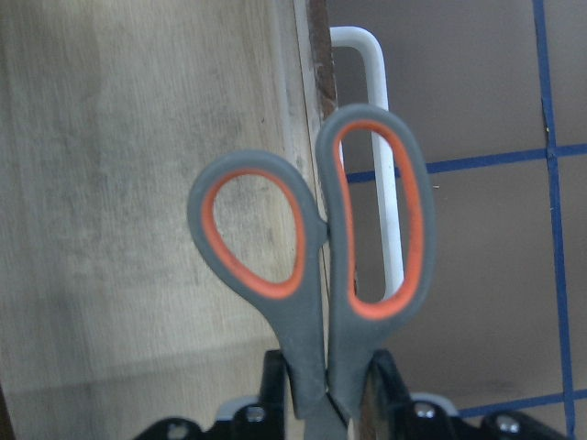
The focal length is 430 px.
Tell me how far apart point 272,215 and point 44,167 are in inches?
5.41

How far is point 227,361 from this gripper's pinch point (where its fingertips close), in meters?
0.13

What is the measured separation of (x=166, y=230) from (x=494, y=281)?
309 millimetres

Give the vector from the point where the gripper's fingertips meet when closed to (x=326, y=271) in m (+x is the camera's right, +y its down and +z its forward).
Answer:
(0.000, -0.038, 0.004)

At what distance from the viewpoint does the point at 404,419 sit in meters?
0.11

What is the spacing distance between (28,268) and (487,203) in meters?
0.37

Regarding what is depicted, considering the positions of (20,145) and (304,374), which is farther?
(20,145)

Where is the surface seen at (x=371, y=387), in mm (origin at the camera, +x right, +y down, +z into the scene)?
(26, 57, 146)

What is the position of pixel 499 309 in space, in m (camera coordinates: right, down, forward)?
(0.196, 0.084, 0.408)

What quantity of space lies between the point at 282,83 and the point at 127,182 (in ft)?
0.37

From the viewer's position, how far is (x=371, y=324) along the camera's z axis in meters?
0.14

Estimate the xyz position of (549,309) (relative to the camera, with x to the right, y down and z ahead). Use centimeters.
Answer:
(24.7, 8.5, 41.0)

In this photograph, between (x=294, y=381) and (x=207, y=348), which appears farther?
(x=207, y=348)

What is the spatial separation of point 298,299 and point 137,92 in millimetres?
180

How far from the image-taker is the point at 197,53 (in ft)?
0.83

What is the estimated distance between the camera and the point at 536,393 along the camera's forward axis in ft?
1.38

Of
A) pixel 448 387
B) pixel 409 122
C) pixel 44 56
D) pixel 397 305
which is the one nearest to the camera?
pixel 397 305

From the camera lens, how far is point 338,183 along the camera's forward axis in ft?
0.45

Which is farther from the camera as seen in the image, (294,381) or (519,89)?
(519,89)

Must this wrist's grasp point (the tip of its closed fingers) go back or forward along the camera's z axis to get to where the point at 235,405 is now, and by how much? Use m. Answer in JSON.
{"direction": "back", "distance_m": 0.035}

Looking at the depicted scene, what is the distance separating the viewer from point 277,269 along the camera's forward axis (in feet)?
0.90

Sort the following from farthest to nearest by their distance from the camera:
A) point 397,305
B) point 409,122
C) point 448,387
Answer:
point 448,387, point 409,122, point 397,305

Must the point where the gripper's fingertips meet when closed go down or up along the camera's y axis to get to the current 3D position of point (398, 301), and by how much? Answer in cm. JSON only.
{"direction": "up", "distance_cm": 3.1}

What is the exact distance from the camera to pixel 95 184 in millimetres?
254

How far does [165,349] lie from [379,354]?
0.538 feet

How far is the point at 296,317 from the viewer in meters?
0.14

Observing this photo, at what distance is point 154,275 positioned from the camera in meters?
0.26
